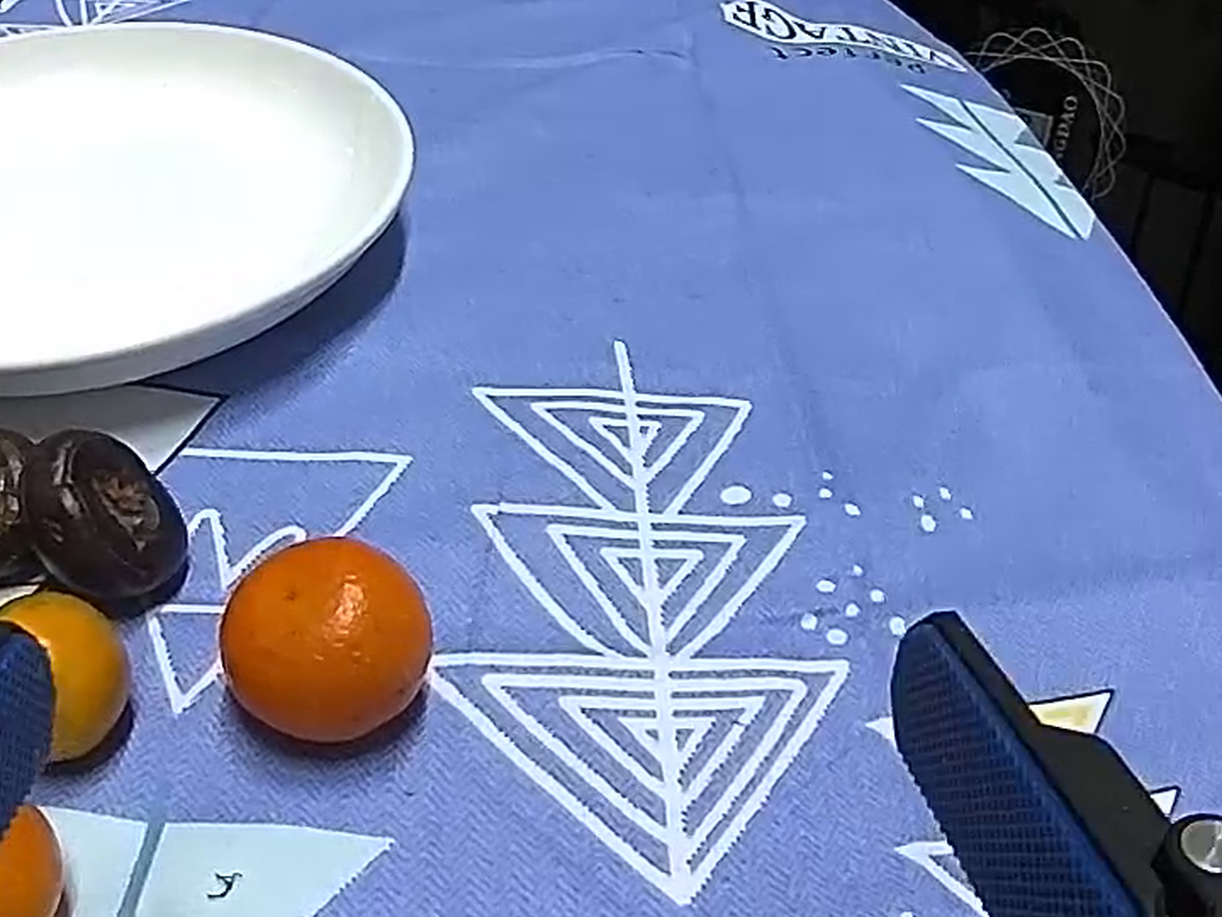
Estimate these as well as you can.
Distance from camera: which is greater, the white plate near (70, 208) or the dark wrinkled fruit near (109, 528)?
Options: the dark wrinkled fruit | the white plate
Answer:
the white plate
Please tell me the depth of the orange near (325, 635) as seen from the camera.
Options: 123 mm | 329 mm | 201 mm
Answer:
201 mm
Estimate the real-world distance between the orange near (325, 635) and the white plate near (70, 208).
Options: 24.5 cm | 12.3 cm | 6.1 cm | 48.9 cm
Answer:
24.5 cm
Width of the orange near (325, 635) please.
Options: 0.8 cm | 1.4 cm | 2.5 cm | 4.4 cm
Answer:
4.4 cm
